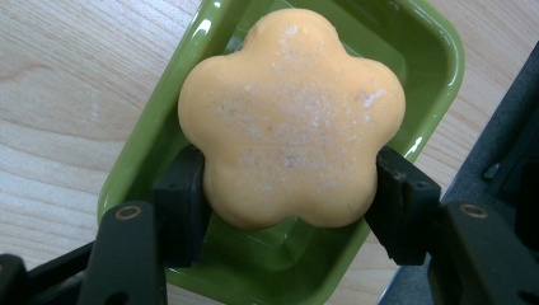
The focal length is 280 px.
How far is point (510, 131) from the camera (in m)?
0.957
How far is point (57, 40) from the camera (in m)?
0.107
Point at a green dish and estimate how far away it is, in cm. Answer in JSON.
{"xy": [280, 264], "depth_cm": 12.8}
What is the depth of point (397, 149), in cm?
11.1
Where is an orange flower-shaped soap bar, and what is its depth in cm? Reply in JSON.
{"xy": [290, 106], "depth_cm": 7.0}
